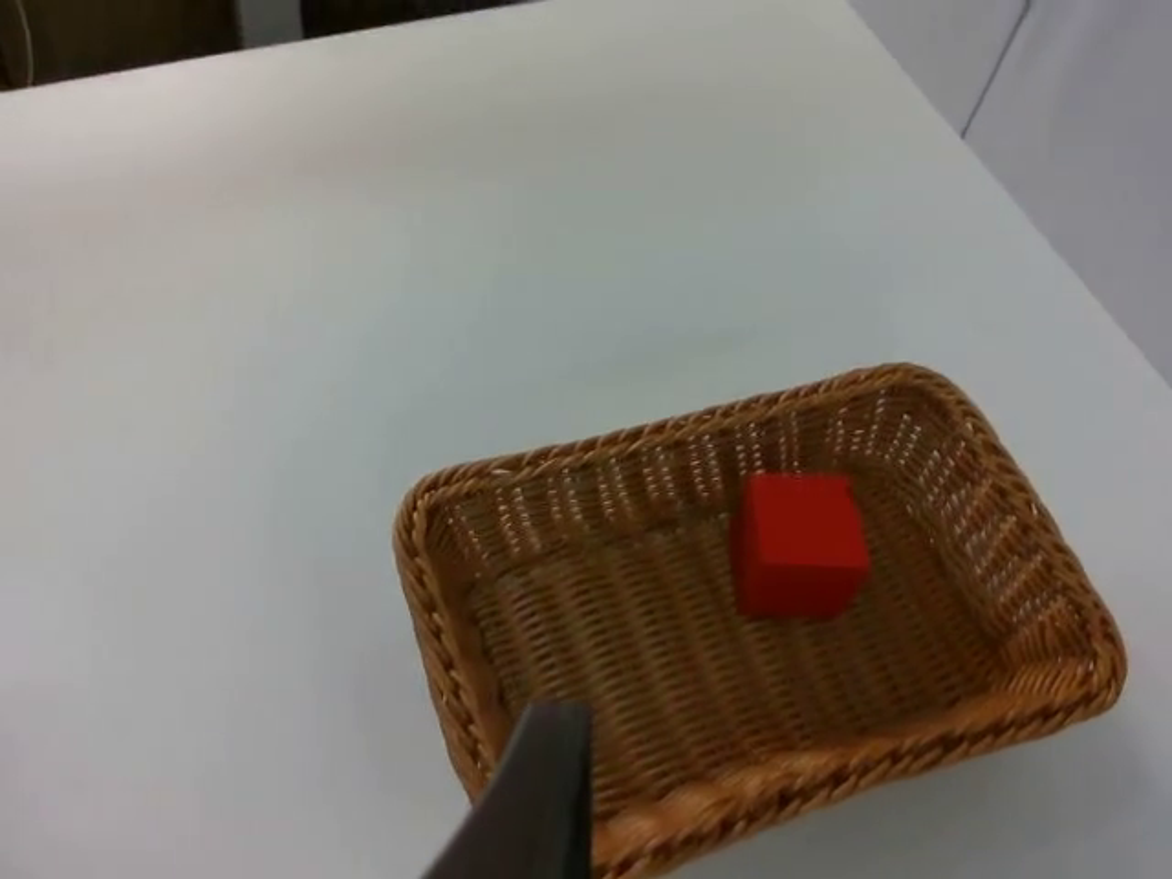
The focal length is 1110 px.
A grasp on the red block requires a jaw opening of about 6.3 cm.
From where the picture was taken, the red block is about 49.3 cm away.
